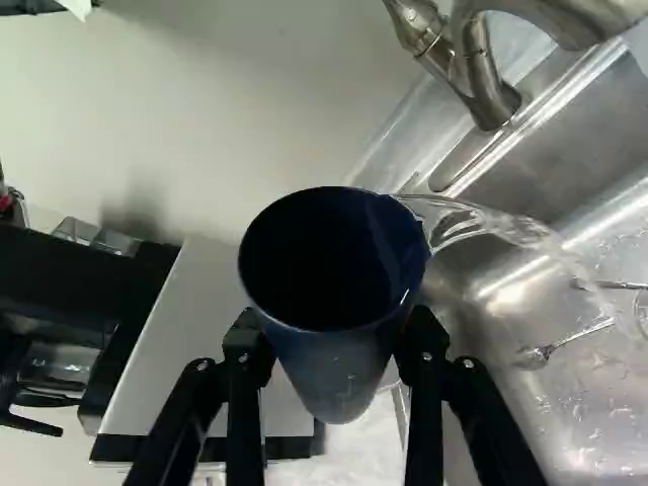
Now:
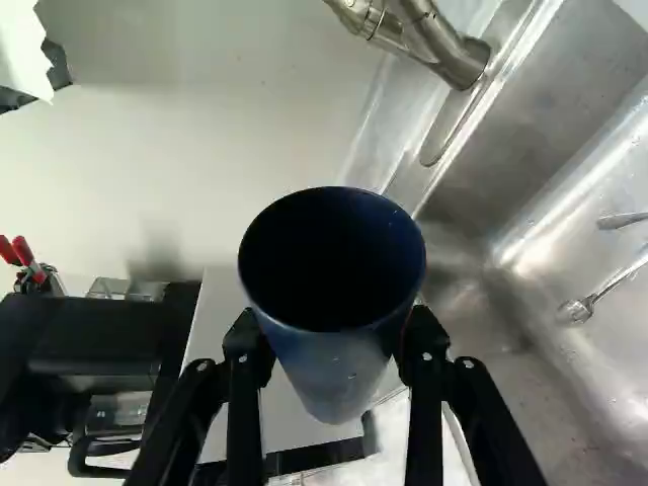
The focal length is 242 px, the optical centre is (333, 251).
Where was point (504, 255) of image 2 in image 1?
[481, 291]
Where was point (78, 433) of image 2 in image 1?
[8, 378]
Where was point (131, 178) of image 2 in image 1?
[132, 122]
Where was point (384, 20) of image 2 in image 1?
[437, 44]
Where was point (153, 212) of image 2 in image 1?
[146, 163]
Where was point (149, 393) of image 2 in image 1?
[97, 351]
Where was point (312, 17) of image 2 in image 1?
[364, 18]
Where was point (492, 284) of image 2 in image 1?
[465, 314]
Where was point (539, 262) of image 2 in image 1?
[510, 305]
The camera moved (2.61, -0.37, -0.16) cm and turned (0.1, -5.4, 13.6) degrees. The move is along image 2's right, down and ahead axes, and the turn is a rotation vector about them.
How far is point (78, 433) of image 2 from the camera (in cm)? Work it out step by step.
In image 1: (8, 378)
Lens distortion: too large to triangulate
Depth by eye: about 42.5 cm
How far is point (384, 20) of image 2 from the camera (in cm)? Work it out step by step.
In image 1: (437, 44)
Lens distortion: small
Corrected for the turn = (437, 44) rotated by (-0.1, 5.4, -13.6) degrees = (410, 15)
Shift in x = 410 - 384 = 26 px
Pixels from centre = 410 - 333 = 77 px
Depth = (focal length * move right - pixels from centre * move ahead) / shift = (242 * 2.61 - 77 * (-0.16)) / 26 = (631.62 - (-12.32)) / 26 = 643.94 / 26 = 24.8 cm
